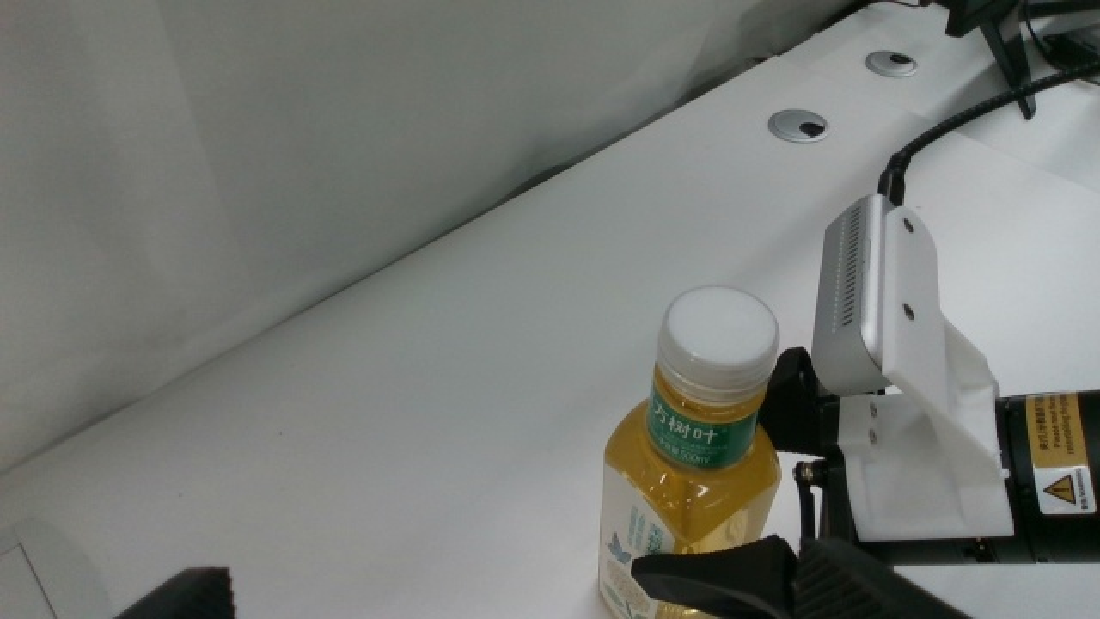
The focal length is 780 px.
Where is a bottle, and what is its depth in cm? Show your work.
Location: (698, 473)
Endpoints: (605, 449), (775, 458)
Span in the image = sqrt((775 - 605)^2 + (458 - 449)^2) = 170 px
True span ≈ 6.0 cm
Distance from the camera = focal length * true span / span in the image = 780 * 6.0 / 170 = 27.5 cm
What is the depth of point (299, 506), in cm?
42.4
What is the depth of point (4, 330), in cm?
38.8
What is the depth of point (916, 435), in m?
0.239
